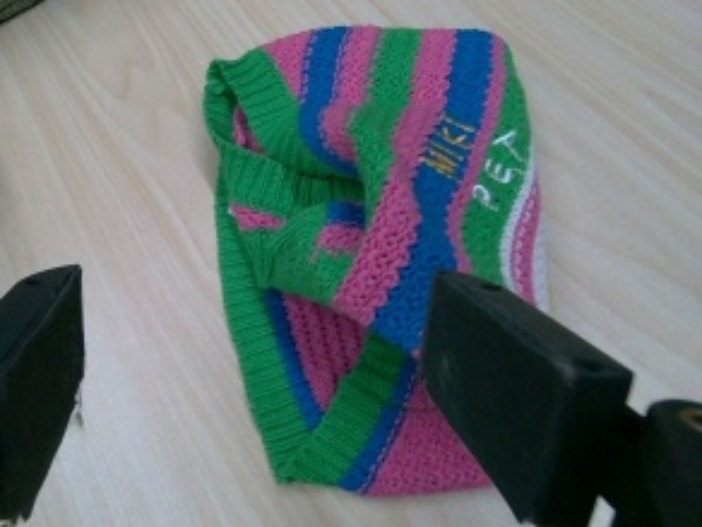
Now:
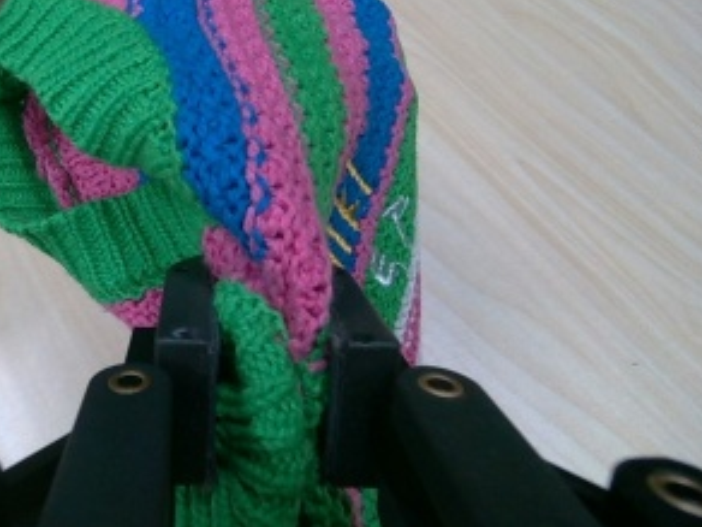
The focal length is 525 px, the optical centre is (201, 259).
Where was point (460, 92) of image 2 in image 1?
[569, 20]
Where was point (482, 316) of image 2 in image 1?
[597, 273]
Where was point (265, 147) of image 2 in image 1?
moved
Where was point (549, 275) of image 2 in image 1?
[691, 225]
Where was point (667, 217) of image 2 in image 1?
out of view
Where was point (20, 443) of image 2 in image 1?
hidden
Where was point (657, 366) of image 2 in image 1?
out of view
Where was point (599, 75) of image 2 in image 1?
out of view
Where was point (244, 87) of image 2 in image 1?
moved
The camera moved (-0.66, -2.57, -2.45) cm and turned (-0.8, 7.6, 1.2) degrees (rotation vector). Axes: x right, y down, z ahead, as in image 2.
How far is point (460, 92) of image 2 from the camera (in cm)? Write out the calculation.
In image 1: (569, 20)
Lens distortion: small
Without the rotation = (569, 20) rotated by (0.8, -7.6, -1.2) degrees = (471, 24)
Shift in y = 24 - 92 = -68 px
Pixels from centre = 24 - 259 = -235 px
Depth = (focal length * move down - pixels from centre * move ahead) / shift = (525 * (-2.57) - (-235) * (-2.45)) / (-68) = (-1349.25 - 575.75) / (-68) = -1925 / (-68) = 28.3 cm
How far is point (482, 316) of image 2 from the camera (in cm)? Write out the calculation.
In image 1: (597, 273)
Lens distortion: small
Without the rotation = (597, 273) rotated by (0.8, -7.6, -1.2) degrees = (497, 258)
Shift in y = 258 - 316 = -58 px
Pixels from centre = 258 - 259 = -1 px
Depth = (focal length * move down - pixels from centre * move ahead) / shift = (525 * (-2.57) - (-1) * (-2.45)) / (-58) = (-1349.25 - 2.45) / (-58) = -1351.7 / (-58) = 23.3 cm
